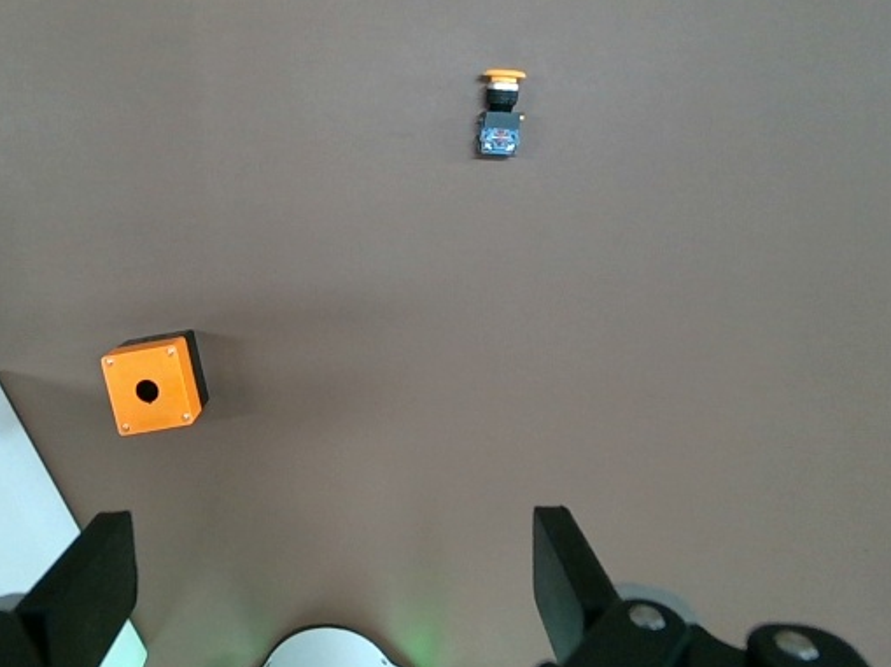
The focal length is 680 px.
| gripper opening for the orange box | 85 mm. |
